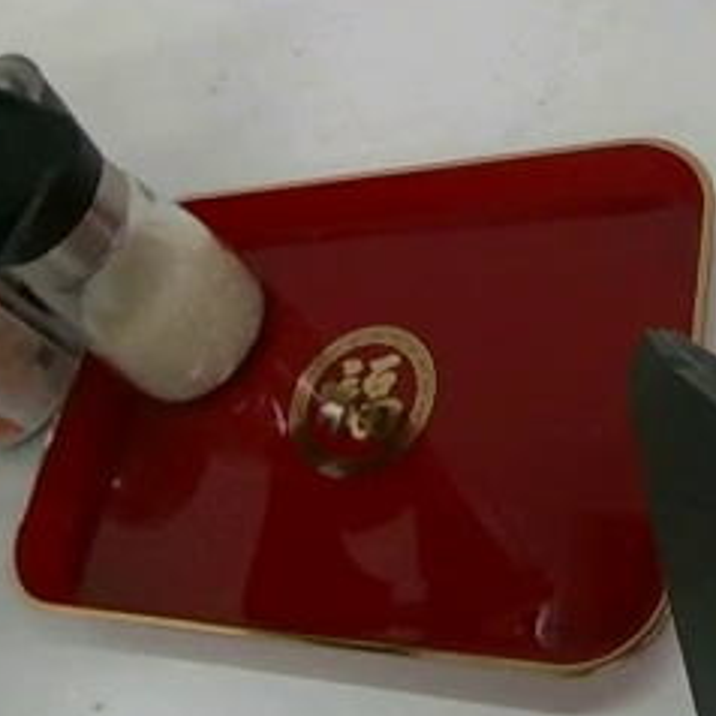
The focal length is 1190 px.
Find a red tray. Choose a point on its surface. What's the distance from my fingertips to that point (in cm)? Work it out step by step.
Where the fingertips would meet: pixel (302, 366), depth ≈ 14.9 cm
Red tray: pixel (413, 470), depth ≈ 37.4 cm
Ahead = object depth - fingertip depth = 37.4 - 14.9 = 22.5 cm
Right of the fingertips ≈ 2.8 cm
Down from the fingertips ≈ 6.2 cm
Total distance = √(ahead² + right² + down²) = √(22.5² + 2.8² + 6.2²) = 23.5 cm
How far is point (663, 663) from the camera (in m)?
0.304
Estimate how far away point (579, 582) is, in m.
0.325
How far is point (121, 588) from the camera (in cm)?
40.7
